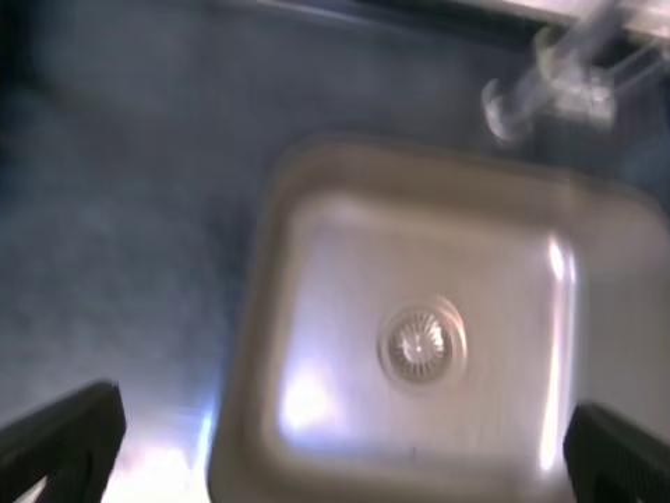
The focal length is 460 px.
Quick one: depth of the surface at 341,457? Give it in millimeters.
Somewhere near 391 millimeters.

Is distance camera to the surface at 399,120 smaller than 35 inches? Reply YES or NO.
YES

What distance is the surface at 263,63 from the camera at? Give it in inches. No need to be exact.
17 inches, roughly.

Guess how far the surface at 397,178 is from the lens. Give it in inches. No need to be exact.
18 inches or so.

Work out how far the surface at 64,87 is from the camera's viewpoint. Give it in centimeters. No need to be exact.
That's 42 centimeters.

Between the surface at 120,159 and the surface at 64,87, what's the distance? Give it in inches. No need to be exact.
Somewhere around 3 inches.

